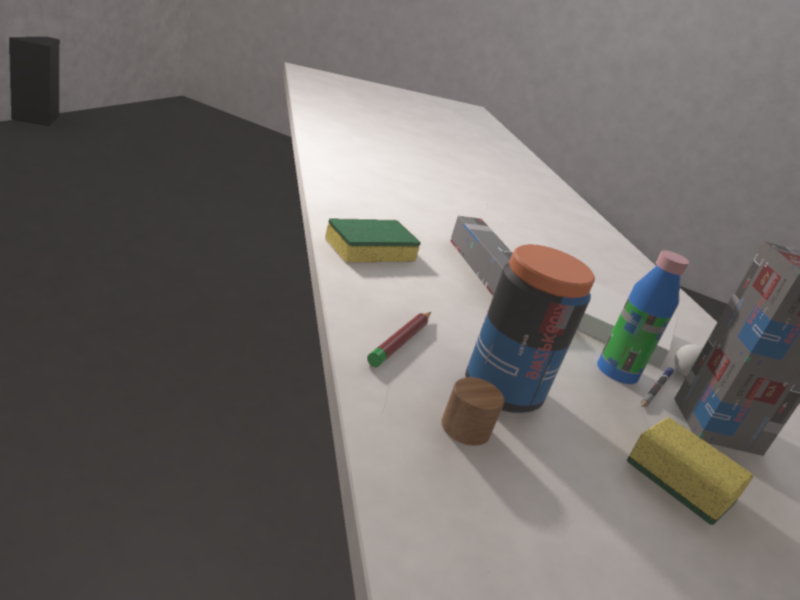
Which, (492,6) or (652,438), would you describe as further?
(492,6)

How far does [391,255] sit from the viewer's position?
85.7 centimetres

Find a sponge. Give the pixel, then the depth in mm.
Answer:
(689, 469), 572 mm

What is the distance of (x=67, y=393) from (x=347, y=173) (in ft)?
3.347

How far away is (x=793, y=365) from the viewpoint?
630 millimetres

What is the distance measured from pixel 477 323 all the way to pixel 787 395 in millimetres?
326

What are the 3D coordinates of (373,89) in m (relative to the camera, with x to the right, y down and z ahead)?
(-0.073, -0.579, 1.798)

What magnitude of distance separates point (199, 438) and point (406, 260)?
998mm

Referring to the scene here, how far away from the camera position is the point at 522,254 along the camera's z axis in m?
0.597

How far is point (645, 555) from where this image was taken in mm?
515

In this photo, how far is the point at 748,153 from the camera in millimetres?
3119

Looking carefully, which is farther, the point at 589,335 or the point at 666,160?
the point at 666,160

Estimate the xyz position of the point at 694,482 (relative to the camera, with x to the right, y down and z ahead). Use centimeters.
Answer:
(25.7, 15.9, 57.0)

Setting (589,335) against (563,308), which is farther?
(589,335)

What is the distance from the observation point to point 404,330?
690 mm

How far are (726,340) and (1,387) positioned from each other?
1.631 m

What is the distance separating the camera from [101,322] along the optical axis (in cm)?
193.9

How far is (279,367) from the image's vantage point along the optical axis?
196.8cm
